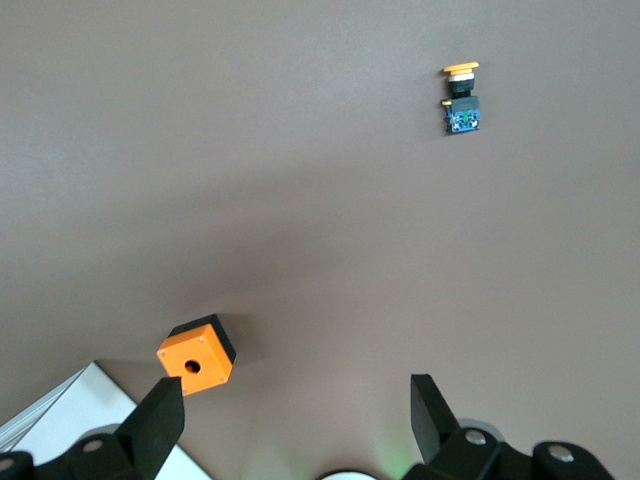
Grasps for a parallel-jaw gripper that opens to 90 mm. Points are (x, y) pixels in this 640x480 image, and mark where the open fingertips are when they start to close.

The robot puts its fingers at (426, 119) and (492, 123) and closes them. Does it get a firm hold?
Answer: Yes

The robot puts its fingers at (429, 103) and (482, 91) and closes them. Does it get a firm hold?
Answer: Yes

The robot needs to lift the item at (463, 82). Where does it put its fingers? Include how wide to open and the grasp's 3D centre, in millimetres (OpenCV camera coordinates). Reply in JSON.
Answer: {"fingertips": [[433, 101], [481, 96]], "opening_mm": 58, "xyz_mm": [163, -173, 468]}

